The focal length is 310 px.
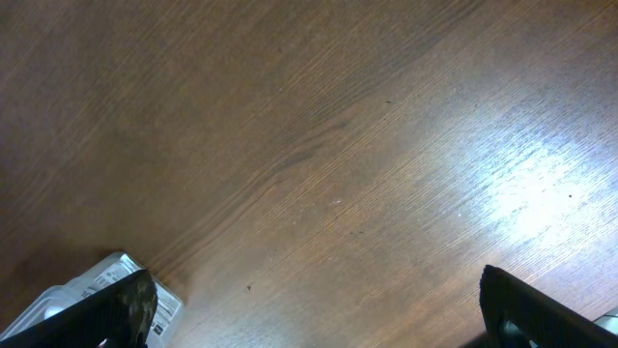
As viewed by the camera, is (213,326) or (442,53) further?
(213,326)

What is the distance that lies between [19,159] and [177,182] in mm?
184

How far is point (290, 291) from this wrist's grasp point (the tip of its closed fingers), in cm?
30.7

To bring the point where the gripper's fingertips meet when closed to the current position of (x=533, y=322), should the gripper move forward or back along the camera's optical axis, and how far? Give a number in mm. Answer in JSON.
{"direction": "back", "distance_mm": 28}

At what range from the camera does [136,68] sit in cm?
32.4

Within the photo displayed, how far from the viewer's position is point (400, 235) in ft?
1.169

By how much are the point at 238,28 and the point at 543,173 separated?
35.2 cm

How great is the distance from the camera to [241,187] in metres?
0.350

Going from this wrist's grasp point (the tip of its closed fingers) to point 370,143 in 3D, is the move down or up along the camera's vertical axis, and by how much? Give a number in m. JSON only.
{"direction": "up", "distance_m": 0.066}

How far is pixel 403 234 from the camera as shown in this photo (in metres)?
0.356

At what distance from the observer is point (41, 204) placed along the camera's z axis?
368 mm

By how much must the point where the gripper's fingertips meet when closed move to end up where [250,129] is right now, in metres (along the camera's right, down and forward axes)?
(-0.059, -0.081, 0.240)

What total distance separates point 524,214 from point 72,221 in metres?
0.522

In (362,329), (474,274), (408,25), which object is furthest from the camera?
(362,329)

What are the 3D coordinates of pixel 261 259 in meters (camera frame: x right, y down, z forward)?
(-0.053, 0.103, 0.372)

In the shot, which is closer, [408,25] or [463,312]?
[408,25]

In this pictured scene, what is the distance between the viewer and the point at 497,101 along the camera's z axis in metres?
0.316

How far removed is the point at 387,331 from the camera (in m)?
0.389

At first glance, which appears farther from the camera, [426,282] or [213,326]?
[213,326]

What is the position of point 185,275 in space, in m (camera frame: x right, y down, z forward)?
(-0.147, 0.125, 0.382)

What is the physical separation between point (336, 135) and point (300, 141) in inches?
1.51

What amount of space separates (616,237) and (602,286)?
2.46 inches

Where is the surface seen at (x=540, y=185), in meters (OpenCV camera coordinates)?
(0.253, 0.013, 0.335)

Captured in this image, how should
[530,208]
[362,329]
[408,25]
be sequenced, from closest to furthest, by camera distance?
[408,25]
[530,208]
[362,329]

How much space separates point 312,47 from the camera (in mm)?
312

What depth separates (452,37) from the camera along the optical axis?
0.303 m

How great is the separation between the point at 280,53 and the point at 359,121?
10.6 cm
